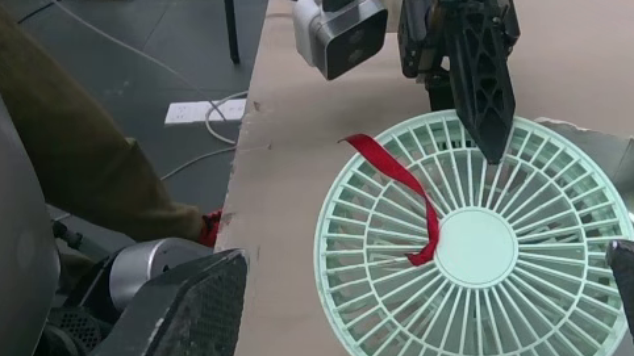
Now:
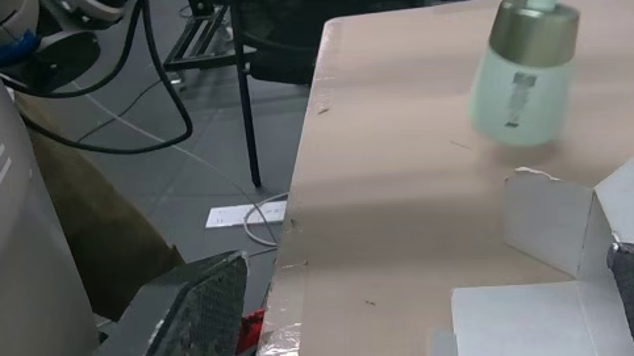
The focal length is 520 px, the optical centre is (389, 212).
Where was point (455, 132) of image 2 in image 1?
hidden
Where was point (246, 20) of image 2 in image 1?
out of view
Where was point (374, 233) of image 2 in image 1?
[340, 120]
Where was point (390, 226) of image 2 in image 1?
[357, 114]
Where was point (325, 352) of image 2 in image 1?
[287, 236]
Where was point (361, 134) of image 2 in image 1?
hidden
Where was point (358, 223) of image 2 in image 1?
[324, 110]
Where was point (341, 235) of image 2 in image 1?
[306, 121]
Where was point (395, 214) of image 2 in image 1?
[363, 102]
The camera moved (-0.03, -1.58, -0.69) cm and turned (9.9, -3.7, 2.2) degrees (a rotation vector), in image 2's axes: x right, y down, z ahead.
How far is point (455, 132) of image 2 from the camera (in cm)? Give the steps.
Same point in image 1: hidden, so can't triangulate
Depth by eye ≈ 47.4 cm
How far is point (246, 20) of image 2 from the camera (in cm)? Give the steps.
Same point in image 1: out of view, so can't triangulate
Depth by eye ≈ 124.7 cm
